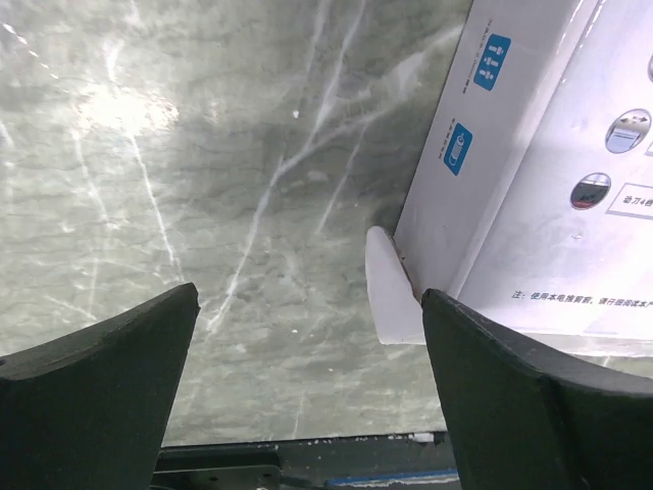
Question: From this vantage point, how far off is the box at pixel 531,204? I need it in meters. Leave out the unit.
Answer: 0.128

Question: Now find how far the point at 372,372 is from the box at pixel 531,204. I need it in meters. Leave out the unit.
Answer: 0.173

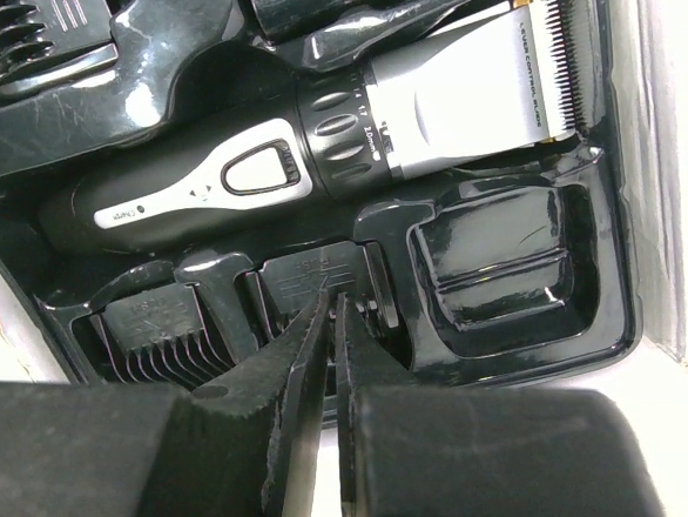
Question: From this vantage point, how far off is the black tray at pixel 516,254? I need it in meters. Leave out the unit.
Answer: 0.149

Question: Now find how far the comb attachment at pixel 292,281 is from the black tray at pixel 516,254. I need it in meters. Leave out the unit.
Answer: 0.073

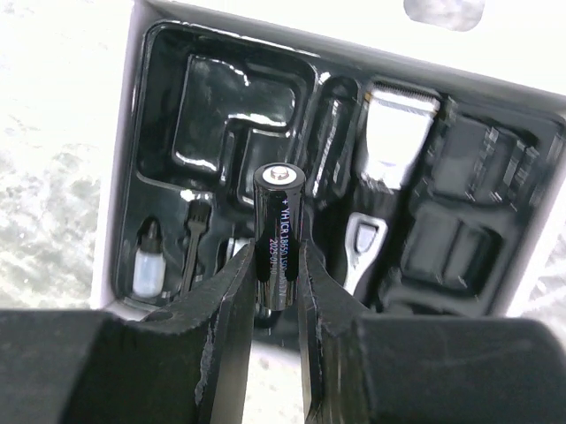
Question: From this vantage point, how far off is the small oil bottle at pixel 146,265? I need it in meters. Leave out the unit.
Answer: 0.242

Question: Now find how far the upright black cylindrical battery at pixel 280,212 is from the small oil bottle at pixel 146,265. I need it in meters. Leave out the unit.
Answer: 0.158

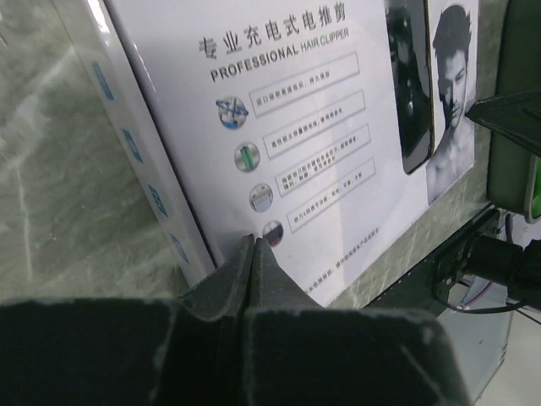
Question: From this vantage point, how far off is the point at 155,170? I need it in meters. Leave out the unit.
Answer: 0.136

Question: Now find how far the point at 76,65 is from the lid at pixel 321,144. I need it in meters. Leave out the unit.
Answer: 0.127

